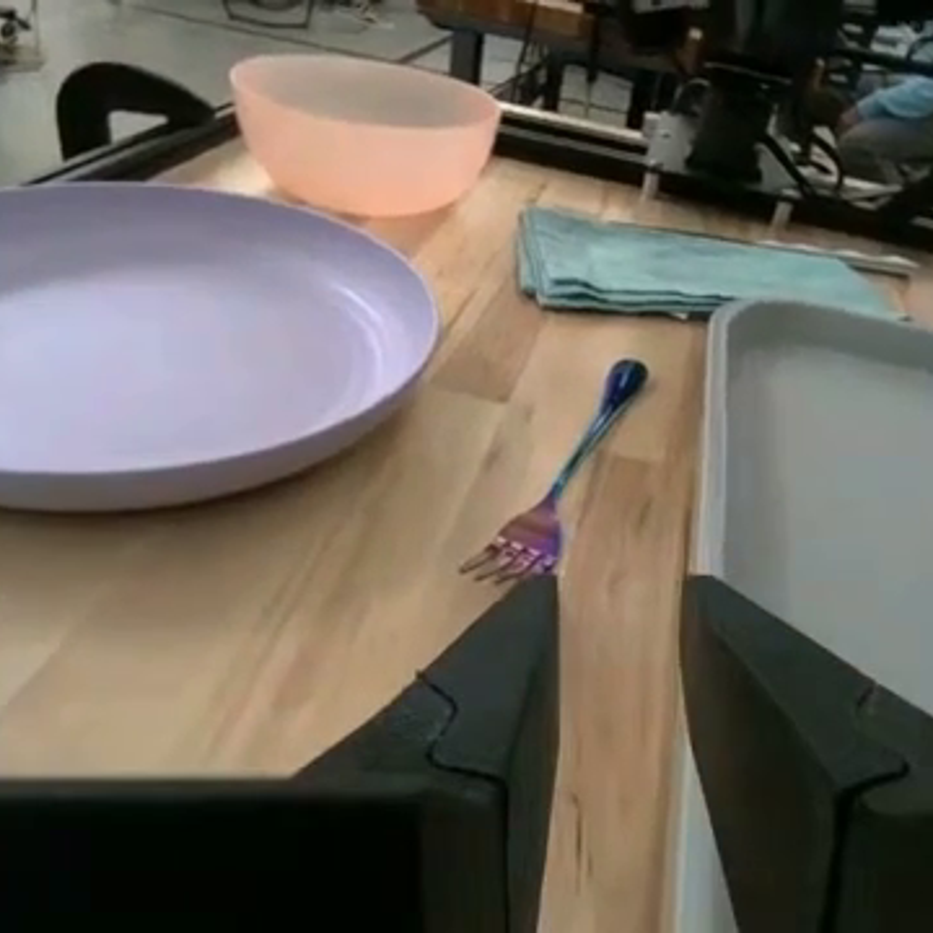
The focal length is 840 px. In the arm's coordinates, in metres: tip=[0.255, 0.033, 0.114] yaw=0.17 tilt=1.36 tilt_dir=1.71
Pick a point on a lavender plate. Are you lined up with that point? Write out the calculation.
Lavender plate: pixel (66, 348)
Going straight down, the gripper lands: below the image
Gap right in the image ≈ -0.205 m
Gap up in the image ≈ 0.244 m
Image right, in the arm's axes = (cos(yaw), sin(yaw)) = (cos(0.17), sin(0.17)) = (0.986, 0.169)
Image up, in the arm's axes = (-sin(yaw), cos(yaw)) = (-0.169, 0.986)
Move = gap right * image right + gap up * image up = -0.205 * (0.986, 0.169) + 0.244 * (-0.169, 0.986) = (-0.243, 0.206) m
New position = tip + move = (0.255, 0.033) + (-0.243, 0.206) = (0.012, 0.239) m
Distance to move = sqrt((-0.243)^2 + 0.206^2) = 0.319 m
Lined up (within 0.02 m)? 0.319 >= 0.02, so no
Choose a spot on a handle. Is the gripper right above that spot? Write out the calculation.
Handle: pixel (625, 379)
Going straight down, the gripper lands: below the image
Gap right in the image ≈ 0.040 m
Gap up in the image ≈ 0.288 m
Image right, in the arm's axes = (cos(yaw), sin(yaw)) = (cos(0.17), sin(0.17)) = (0.986, 0.169)
Image up, in the arm's axes = (-sin(yaw), cos(yaw)) = (-0.169, 0.986)
Move = gap right * image right + gap up * image up = 0.040 * (0.986, 0.169) + 0.288 * (-0.169, 0.986) = (-0.009, 0.291) m
New position = tip + move = (0.255, 0.033) + (-0.009, 0.291) = (0.246, 0.324) m
Distance to move = sqrt((-0.009)^2 + 0.291^2) = 0.291 m
Lined up (within 0.02 m)? 0.291 >= 0.02, so no
